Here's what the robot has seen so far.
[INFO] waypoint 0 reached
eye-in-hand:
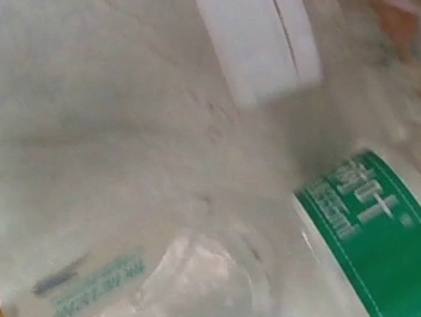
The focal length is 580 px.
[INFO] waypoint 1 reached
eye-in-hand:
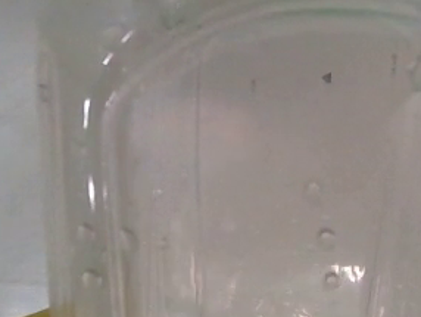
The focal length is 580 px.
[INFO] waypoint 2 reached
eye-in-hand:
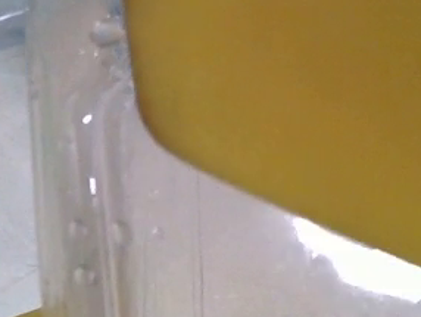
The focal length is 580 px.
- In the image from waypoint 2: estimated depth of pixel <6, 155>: 357 millimeters.
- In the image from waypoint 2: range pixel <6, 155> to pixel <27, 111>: 29 millimeters.
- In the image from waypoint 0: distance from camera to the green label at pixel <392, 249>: 105 millimeters.
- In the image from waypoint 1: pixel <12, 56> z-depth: 190 millimeters.
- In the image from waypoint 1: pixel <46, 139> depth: 196 millimeters.
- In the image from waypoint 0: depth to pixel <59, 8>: 131 millimeters.
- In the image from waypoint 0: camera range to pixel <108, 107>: 138 millimeters.
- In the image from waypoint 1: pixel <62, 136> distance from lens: 196 millimeters.
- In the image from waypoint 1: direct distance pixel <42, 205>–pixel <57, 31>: 57 millimeters.
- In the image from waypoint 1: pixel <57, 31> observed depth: 188 millimeters.
